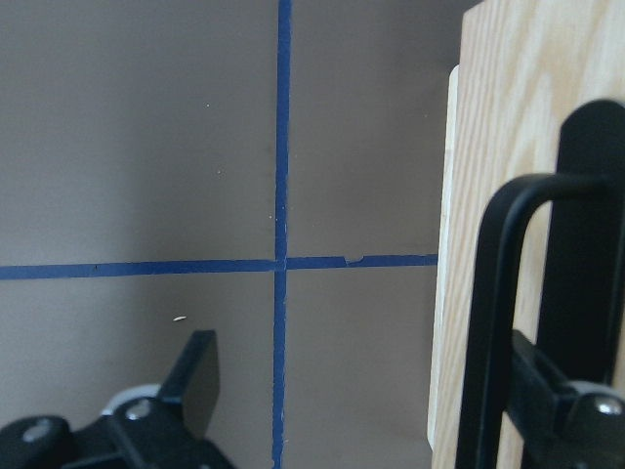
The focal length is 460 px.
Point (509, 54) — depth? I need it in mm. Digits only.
219
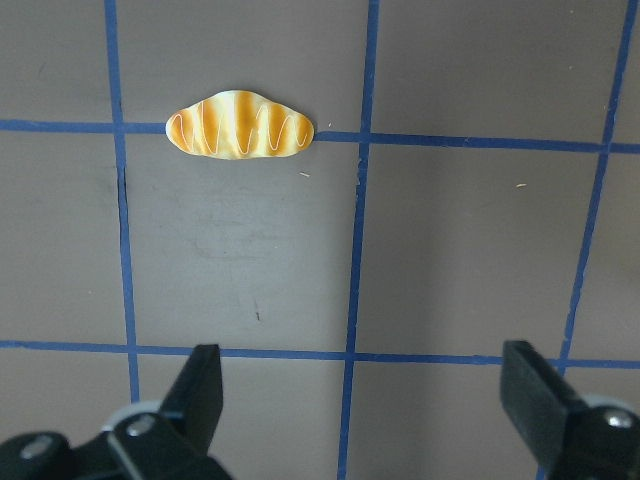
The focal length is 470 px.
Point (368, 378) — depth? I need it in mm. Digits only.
522
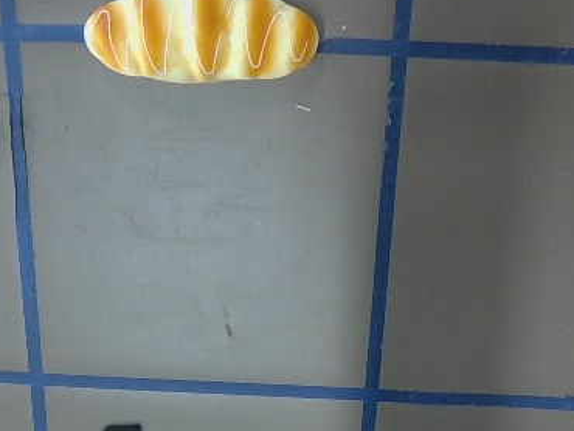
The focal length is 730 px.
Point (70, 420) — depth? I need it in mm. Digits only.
523
